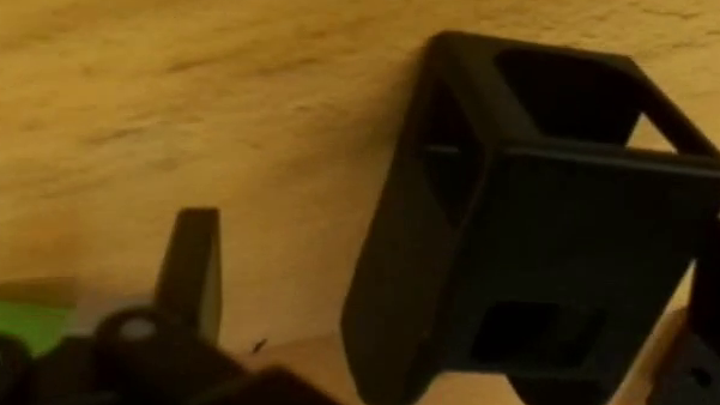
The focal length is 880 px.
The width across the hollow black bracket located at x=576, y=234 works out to 5.7 centimeters.
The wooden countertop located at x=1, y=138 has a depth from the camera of 17.6 centimeters.
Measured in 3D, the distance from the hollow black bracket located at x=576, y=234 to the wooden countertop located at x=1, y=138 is 11.1 centimeters.
